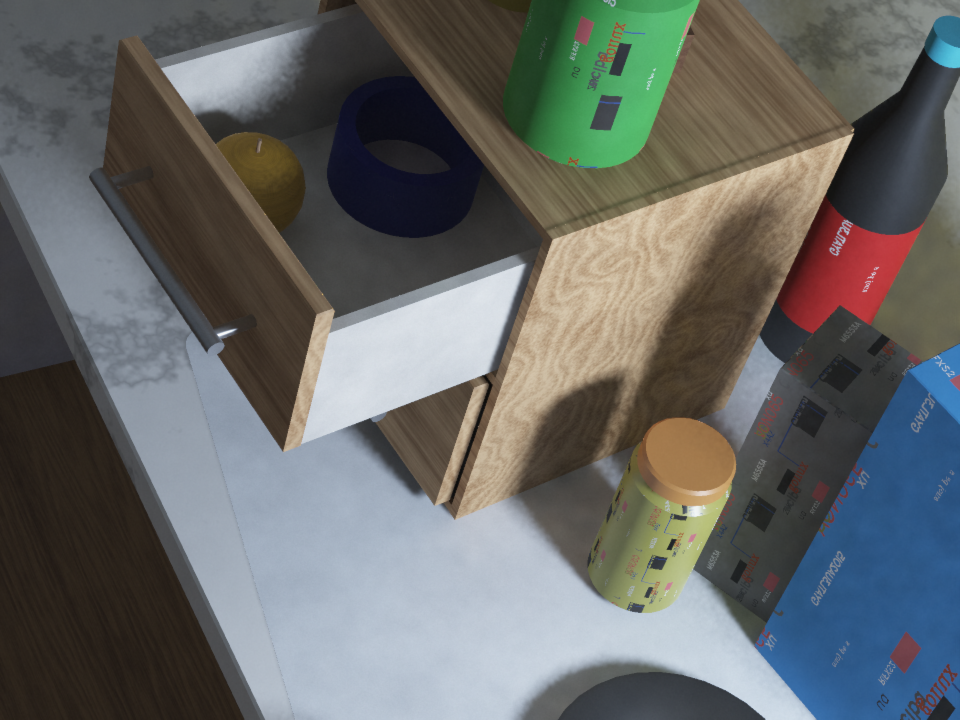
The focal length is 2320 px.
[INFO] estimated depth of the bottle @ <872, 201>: 5 feet
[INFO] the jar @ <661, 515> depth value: 5 feet
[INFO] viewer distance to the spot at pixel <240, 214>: 4 feet
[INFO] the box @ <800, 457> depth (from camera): 5 feet
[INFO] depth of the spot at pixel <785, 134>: 5 feet
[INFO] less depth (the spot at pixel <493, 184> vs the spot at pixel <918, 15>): The spot at pixel <493, 184>
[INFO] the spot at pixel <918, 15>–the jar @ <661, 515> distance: 2 feet
